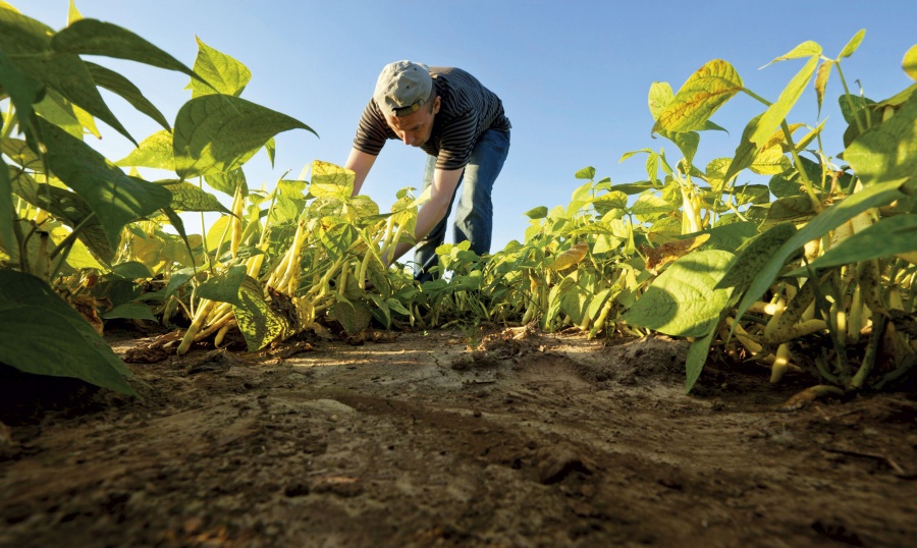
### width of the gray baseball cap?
0.19 m

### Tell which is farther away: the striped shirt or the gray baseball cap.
the striped shirt

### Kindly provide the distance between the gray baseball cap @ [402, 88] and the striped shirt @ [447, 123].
0.31 m

